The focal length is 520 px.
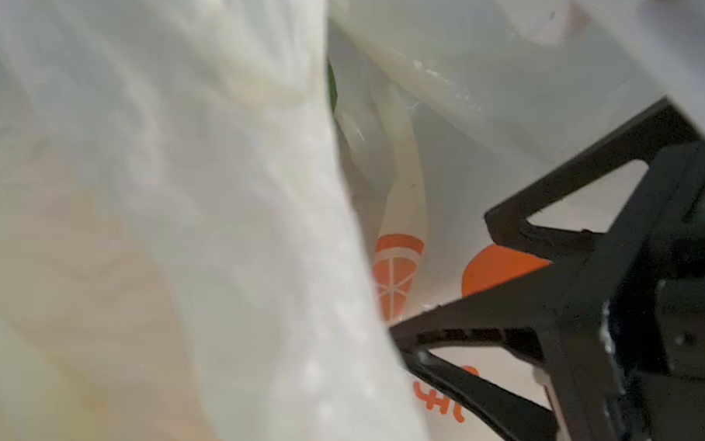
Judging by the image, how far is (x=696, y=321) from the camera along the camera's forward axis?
0.109 m

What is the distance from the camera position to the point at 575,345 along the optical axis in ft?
0.383

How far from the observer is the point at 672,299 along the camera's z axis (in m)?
0.113

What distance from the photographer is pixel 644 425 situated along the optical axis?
12.0cm

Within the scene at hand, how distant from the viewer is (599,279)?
0.122 m

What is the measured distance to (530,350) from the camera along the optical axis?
0.428 ft
